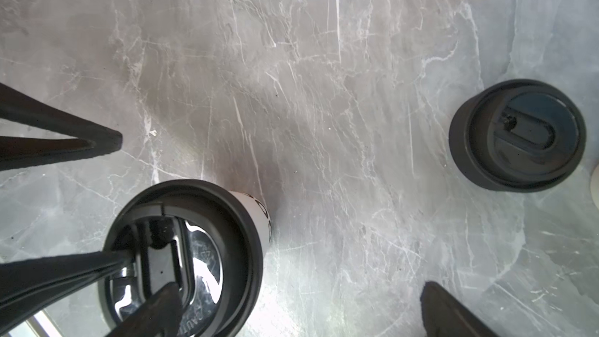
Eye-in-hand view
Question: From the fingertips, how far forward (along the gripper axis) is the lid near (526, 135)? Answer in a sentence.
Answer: In the gripper's forward direction, the gap from the tips to the lid near (526, 135) measures 0.112 m.

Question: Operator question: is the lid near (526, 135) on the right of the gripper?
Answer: yes

